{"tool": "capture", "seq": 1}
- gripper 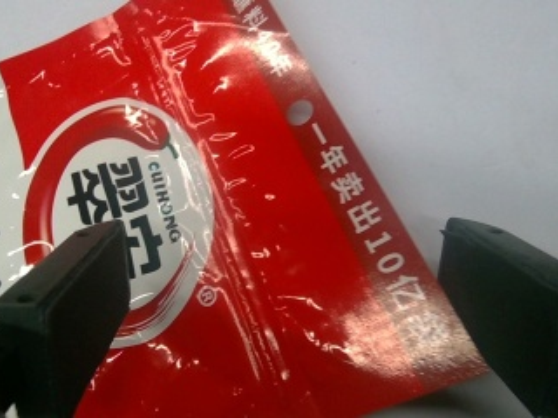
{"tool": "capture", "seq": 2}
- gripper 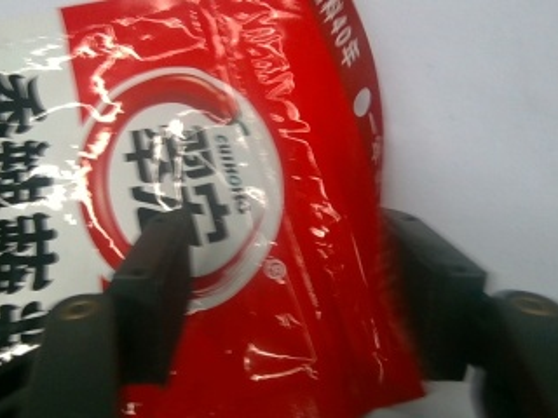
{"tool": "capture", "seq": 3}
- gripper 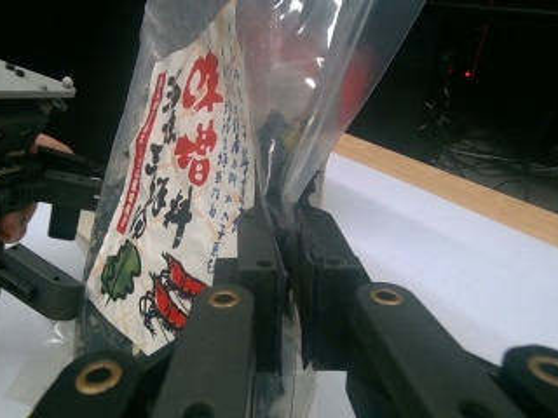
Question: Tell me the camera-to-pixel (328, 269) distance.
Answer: 7.6 cm

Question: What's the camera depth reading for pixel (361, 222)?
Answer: 44.7 cm

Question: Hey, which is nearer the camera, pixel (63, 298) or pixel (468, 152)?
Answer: pixel (63, 298)

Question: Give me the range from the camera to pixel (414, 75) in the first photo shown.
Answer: 13.5 cm

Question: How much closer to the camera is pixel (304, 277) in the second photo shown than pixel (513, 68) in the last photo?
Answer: 157.2 cm

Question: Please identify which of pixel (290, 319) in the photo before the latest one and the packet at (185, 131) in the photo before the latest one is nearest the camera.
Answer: pixel (290, 319) in the photo before the latest one

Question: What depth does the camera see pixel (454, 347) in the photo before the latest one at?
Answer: 7.2 cm

